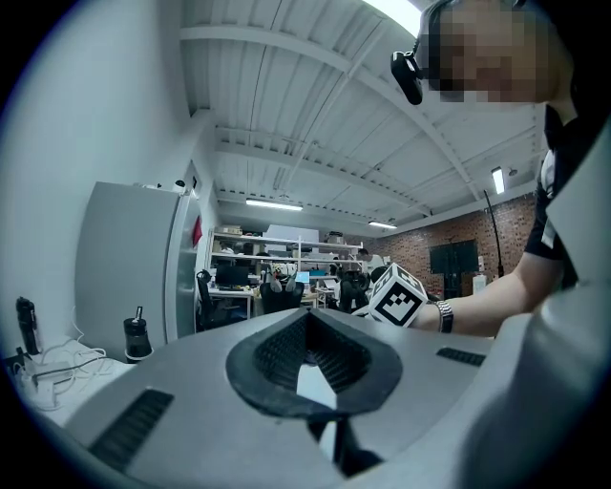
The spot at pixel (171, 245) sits 46 cm from the camera.
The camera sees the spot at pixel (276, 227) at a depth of 402 cm.
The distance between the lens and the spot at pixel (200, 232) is 72 cm.
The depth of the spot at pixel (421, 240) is 373 cm.
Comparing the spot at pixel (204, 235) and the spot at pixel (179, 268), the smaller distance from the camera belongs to the spot at pixel (179, 268).
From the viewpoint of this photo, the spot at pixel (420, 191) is 271 cm away.
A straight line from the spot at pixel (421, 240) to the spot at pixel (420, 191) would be 179 cm long.
